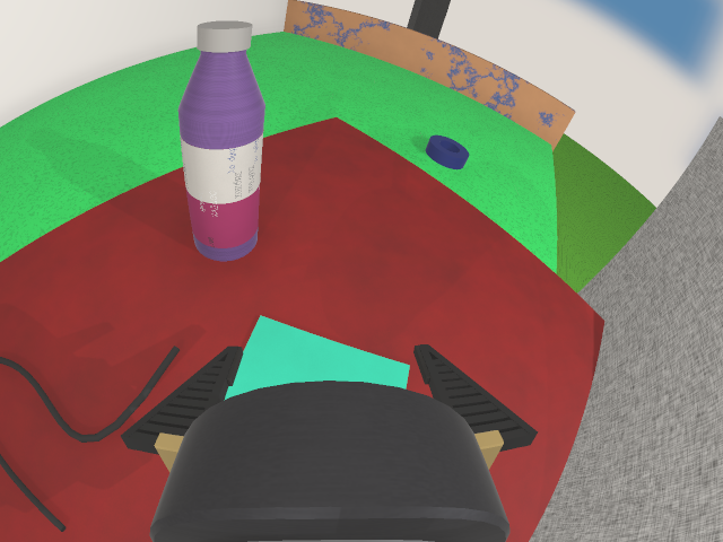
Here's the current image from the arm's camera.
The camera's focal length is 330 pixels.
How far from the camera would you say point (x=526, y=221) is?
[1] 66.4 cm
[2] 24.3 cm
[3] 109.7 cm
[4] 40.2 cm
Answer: [4] 40.2 cm
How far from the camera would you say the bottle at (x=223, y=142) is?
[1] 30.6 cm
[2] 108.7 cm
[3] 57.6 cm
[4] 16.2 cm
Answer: [4] 16.2 cm
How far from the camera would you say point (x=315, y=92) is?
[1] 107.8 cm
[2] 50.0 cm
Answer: [2] 50.0 cm
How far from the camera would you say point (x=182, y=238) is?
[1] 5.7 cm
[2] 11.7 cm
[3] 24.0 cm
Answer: [3] 24.0 cm
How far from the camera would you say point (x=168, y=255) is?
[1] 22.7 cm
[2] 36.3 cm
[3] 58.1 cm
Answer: [1] 22.7 cm
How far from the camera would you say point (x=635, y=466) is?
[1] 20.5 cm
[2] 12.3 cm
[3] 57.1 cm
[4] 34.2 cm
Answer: [4] 34.2 cm
